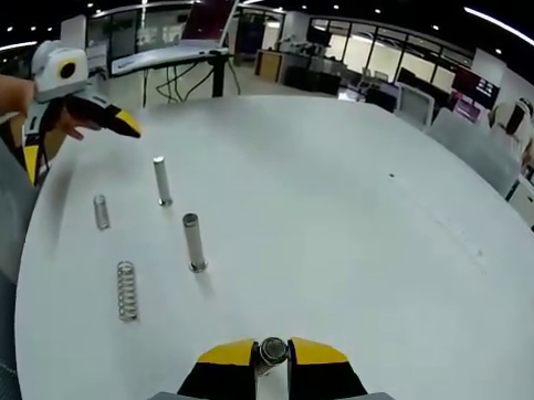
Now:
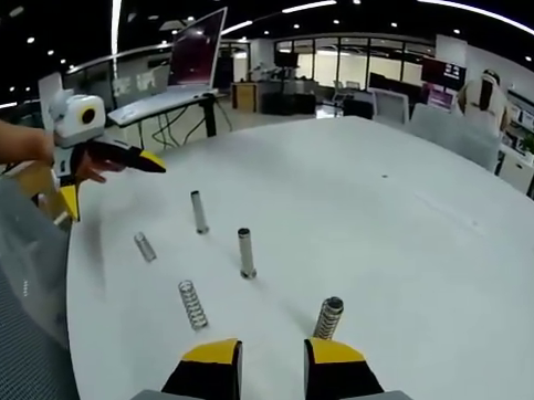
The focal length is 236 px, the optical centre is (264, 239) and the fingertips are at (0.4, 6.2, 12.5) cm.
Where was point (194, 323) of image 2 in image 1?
[123, 312]
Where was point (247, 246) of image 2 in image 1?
[194, 236]
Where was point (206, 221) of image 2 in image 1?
[169, 193]
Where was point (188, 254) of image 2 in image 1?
[142, 228]
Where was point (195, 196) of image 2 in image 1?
[159, 165]
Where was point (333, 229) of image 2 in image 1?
[315, 227]
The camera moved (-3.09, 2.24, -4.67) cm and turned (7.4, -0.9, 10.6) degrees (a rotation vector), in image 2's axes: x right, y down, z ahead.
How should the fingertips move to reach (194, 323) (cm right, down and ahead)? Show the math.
In image 1: (123, 312)
Lens distortion: too large to triangulate
Depth by eye ≈ 19.7 cm
Right of the camera ≈ -6.4 cm
Down from the camera ≈ 7.7 cm
Offset = (right, down, depth) - fingertips = (-6.4, 7.7, 19.7) - (0.4, 6.2, 12.5) = (-6.8, 1.5, 7.2) cm
Between the fingers? no
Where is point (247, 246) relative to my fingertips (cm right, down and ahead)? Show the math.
In image 1: (194, 236)
Lens distortion: small
With the camera's turn undone = (194, 236) rotated by (-7.4, 0.9, -10.6) degrees = (201, 279)
Parallax in x = 201 - 247 = -46 px
Pixels from centre = 201 - 264 = -63 px
Depth = (focal length * move right - pixels from centre * move ahead) / parallax = (236 * (-3.09) - (-63) * (-4.67)) / (-46) = (-729.24 - 294.21) / (-46) = -1023.45 / (-46) = 22.2 cm
Right of the camera = (x - centre x) * depth / focal length = (247 - 264) * 22.2 / 236 = -1.6 cm
Down from the camera = (y - centre y) * depth / focal length = (246 - 239) * 22.2 / 236 = 0.7 cm
Offset = (right, down, depth) - fingertips = (-1.6, 0.7, 22.2) - (0.4, 6.2, 12.5) = (-2.0, -5.5, 9.7) cm
Between the fingers? no
